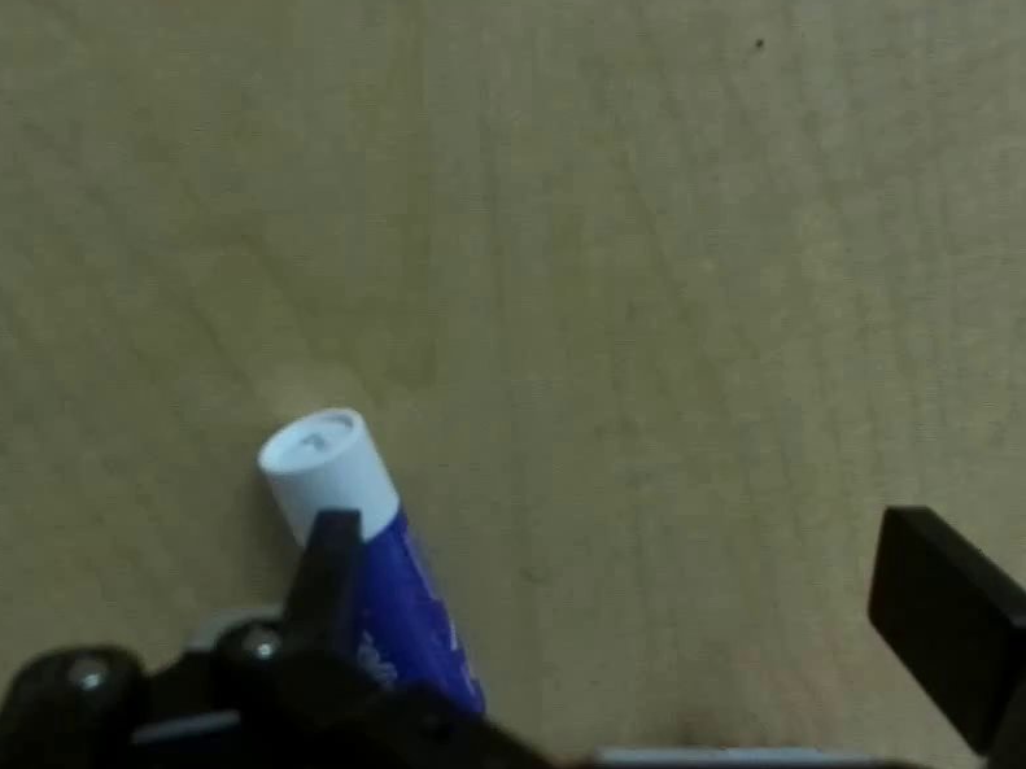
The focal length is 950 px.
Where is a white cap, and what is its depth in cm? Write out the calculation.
Pixel: (321, 462)
Edges: (279, 505), (379, 456)
Size in pixels = √((379 − 279)² + (505 − 456)²) = 111 px
Physical size ≈ 1.9 cm
Depth = focal length × physical size / size in pixels = 950 × 1.9 / 111 = 16.3 cm
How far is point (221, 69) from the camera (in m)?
0.143
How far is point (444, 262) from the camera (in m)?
0.162
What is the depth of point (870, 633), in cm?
21.8
